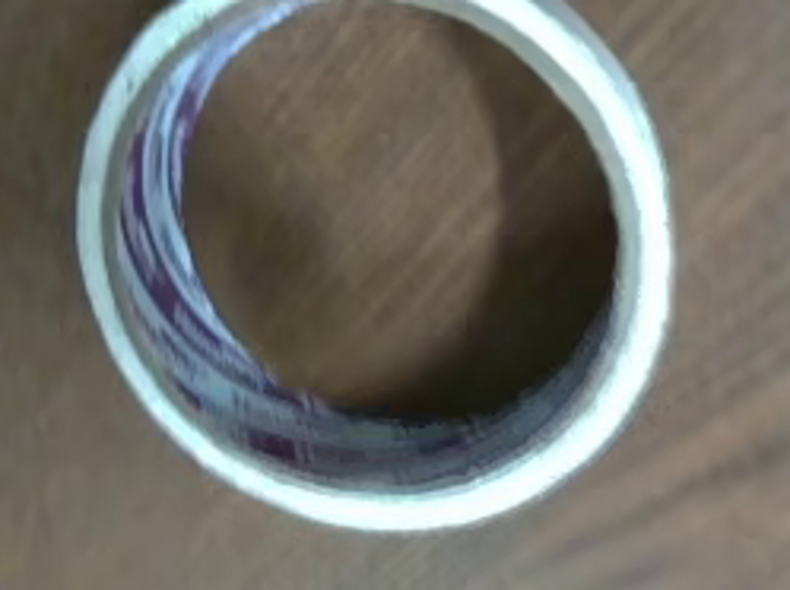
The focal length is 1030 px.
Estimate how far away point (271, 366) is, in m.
0.19
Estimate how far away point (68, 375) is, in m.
0.20
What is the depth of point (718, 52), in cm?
16.0
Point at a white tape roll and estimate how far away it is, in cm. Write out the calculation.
Location: (379, 474)
Opposite edges: (80, 236), (671, 236)
Apparent size = 671 - 80 = 591 px
Physical size ≈ 9.1 cm
Depth = focal length * physical size / apparent size = 1030 * 9.1 / 591 = 15.9 cm
